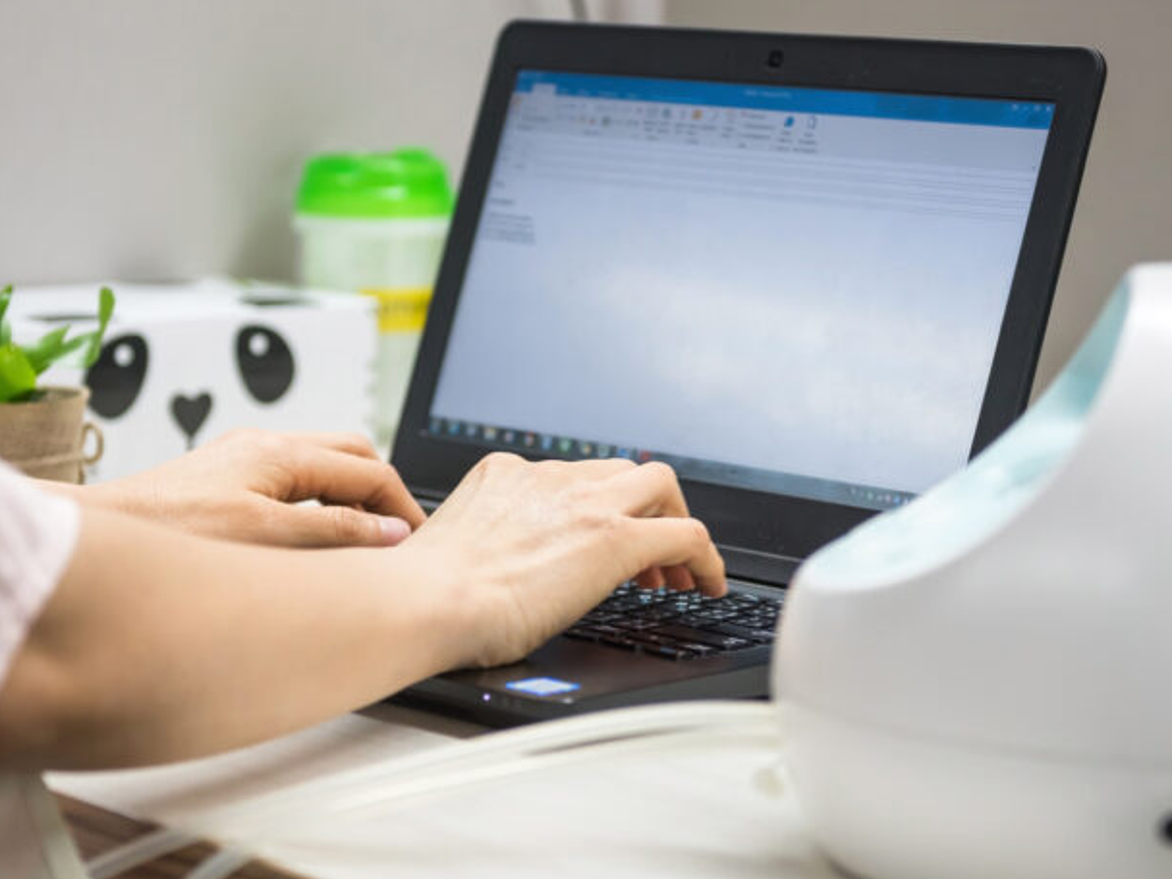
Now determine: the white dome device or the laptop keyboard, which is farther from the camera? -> The laptop keyboard
